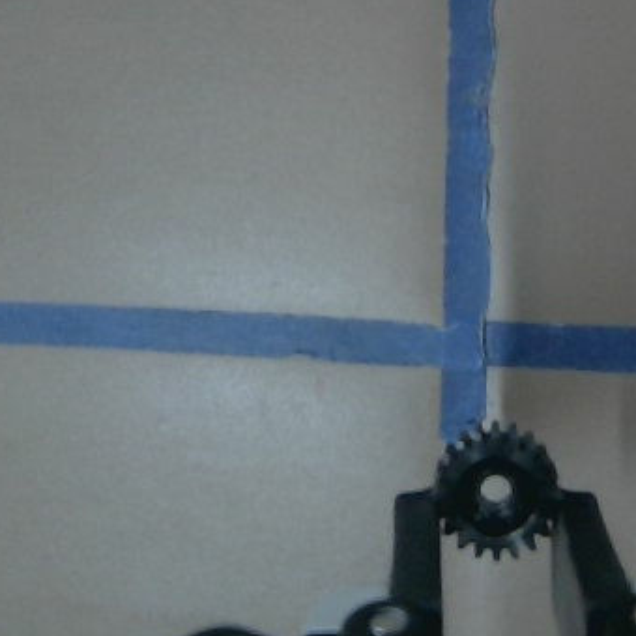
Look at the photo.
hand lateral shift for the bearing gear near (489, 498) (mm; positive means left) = +1
